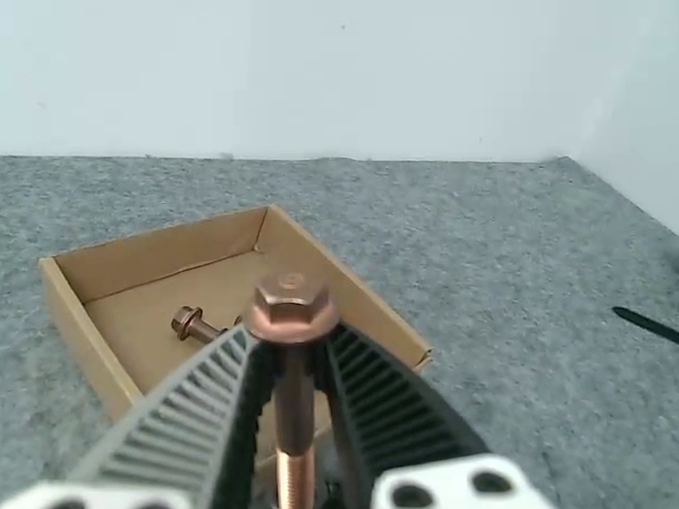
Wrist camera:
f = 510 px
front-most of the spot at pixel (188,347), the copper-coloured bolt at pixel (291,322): the copper-coloured bolt at pixel (291,322)
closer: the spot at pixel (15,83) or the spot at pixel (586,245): the spot at pixel (15,83)
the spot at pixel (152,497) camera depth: 2.8 inches
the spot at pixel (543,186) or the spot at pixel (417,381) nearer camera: the spot at pixel (417,381)
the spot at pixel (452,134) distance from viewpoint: 25.4 inches
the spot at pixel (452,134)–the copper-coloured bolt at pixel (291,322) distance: 22.7 inches
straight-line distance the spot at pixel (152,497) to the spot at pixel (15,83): 17.7 inches
